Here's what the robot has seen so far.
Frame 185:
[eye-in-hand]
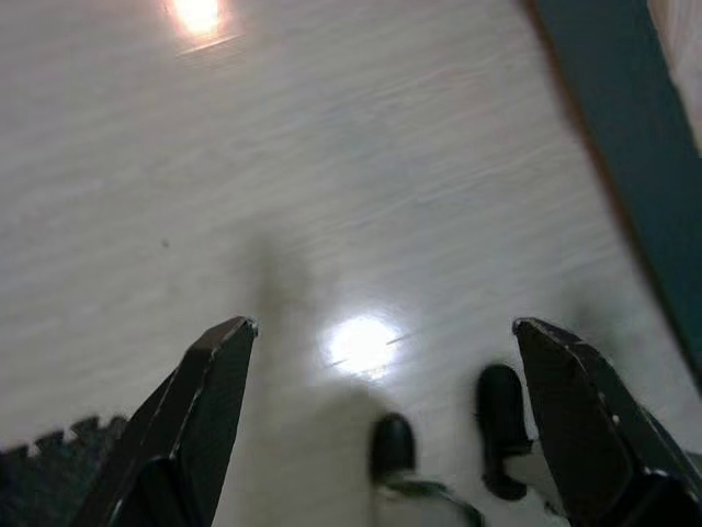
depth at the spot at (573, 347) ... 3.5 inches
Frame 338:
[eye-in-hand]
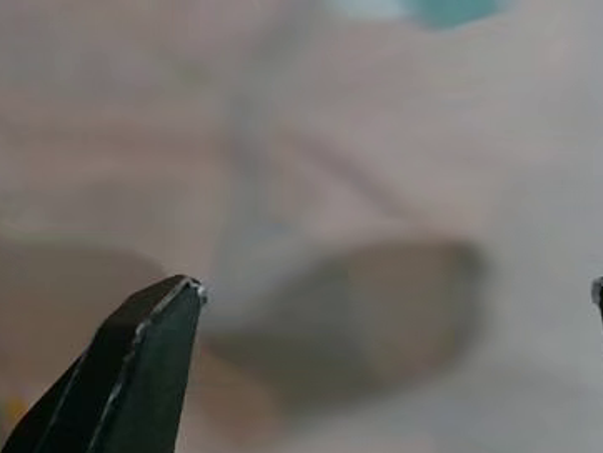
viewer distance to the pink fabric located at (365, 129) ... 5.2 inches
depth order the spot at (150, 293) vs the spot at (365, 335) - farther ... the spot at (365, 335)
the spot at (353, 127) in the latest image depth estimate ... 5.2 inches
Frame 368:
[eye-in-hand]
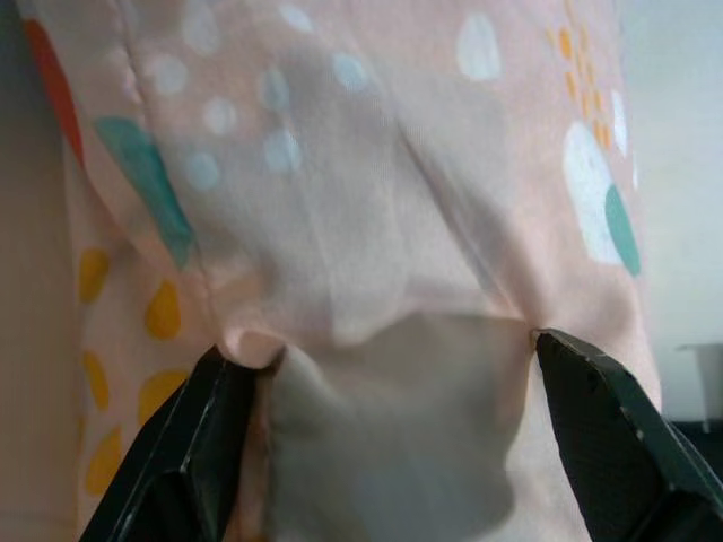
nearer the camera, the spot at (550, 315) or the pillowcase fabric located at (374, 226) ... the pillowcase fabric located at (374, 226)
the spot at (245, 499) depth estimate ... 3.3 inches
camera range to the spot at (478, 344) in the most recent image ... 4.2 inches
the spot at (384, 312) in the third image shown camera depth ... 3.5 inches
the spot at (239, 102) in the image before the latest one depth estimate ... 5.3 inches
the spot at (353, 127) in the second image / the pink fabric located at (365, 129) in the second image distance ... 0.1 inches
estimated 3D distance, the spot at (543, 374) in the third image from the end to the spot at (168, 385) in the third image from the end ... 3.1 inches
